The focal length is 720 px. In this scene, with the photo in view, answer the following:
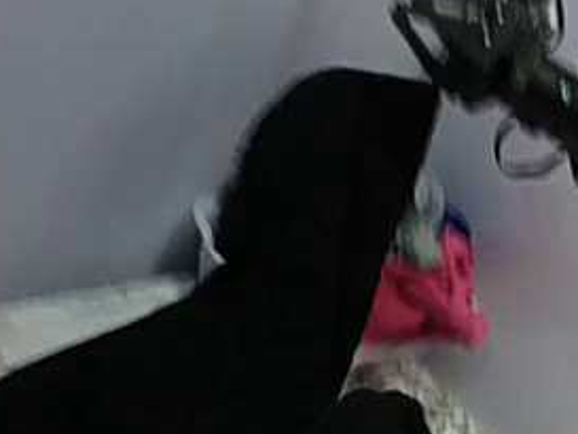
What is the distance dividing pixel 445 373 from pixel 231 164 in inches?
16.49

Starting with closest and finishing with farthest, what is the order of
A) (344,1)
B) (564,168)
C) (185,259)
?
1. (344,1)
2. (564,168)
3. (185,259)

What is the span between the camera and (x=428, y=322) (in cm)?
80.6

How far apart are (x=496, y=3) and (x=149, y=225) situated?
1.660 feet

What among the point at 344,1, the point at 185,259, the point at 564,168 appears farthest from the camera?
the point at 185,259

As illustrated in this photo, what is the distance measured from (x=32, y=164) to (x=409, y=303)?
43.1 cm

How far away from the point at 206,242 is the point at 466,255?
32.1 cm

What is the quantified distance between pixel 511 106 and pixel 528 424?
539 mm

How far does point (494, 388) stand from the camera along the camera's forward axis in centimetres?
92.6

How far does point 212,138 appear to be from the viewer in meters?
0.81

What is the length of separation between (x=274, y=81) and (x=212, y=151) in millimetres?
108

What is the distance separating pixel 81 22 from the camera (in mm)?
594

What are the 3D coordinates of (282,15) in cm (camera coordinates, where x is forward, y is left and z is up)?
(73.4, 0.8, 21.2)

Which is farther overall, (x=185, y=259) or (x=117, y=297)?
(x=185, y=259)

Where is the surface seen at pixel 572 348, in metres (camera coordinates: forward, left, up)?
(0.844, -0.355, -0.170)

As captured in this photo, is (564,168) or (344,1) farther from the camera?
(564,168)

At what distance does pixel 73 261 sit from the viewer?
31.87 inches

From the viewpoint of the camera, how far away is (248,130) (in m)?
0.83

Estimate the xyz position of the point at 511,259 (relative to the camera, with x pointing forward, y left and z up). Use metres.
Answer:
(0.903, -0.290, -0.057)

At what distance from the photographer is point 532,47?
0.50m

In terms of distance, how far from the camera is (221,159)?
33.26 inches

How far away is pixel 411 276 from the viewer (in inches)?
31.13
